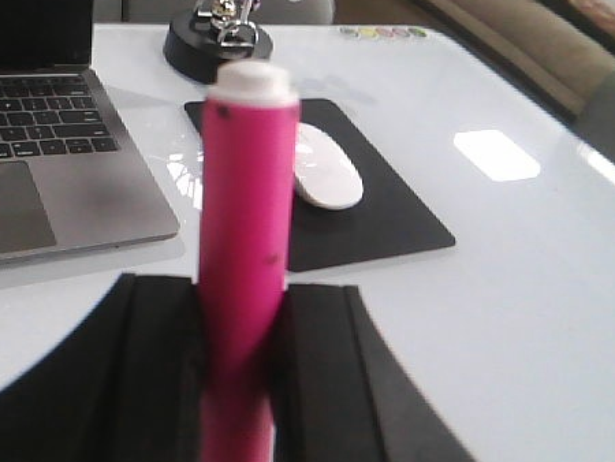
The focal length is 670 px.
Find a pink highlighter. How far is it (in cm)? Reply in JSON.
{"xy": [250, 107], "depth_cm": 9.2}
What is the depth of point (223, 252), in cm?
10.1
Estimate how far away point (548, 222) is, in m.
0.60
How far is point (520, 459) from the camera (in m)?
0.39
